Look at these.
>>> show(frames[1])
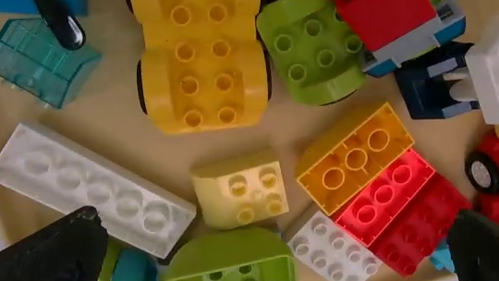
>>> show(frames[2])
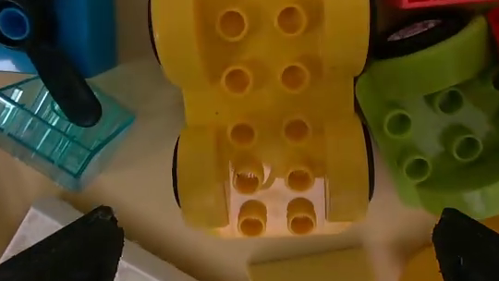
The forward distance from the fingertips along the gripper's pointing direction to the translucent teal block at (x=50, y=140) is 2.0 centimeters.
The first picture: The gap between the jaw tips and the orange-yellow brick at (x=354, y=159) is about 11.8 centimeters.
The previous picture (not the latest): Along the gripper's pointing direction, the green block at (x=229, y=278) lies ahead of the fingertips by 6.8 centimeters.
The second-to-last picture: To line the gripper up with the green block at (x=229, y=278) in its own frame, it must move 10.9 centimeters down.
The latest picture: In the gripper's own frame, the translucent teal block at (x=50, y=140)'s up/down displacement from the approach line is 1.4 centimeters up.
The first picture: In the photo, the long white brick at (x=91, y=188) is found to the left of the gripper.
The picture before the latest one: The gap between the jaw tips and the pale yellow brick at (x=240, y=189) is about 10.2 centimeters.
